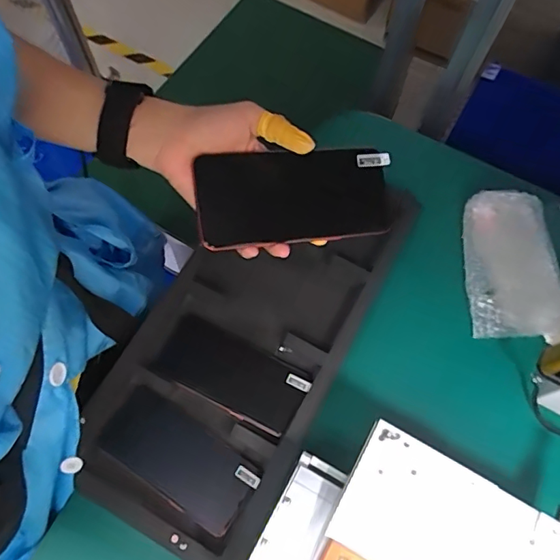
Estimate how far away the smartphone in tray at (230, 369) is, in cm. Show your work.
Edge pixels: (165, 342), (297, 410)
Real size ≈ 16.8 cm
Size in pixels = sqrt((297 - 165)^2 + (410 - 342)^2) = 148 px
Focal length ≈ 510 px
Depth = focal length * real size / size in pixels = 510 * 16.8 / 148 = 57.9 cm
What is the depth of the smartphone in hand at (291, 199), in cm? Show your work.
Edge pixels: (196, 204), (387, 191)
Real size ≈ 15.6 cm
Size in pixels = sqrt((387 - 196)^2 + (204 - 191)^2) = 191 px
Depth = focal length * real size / size in pixels = 510 * 15.6 / 191 = 41.7 cm
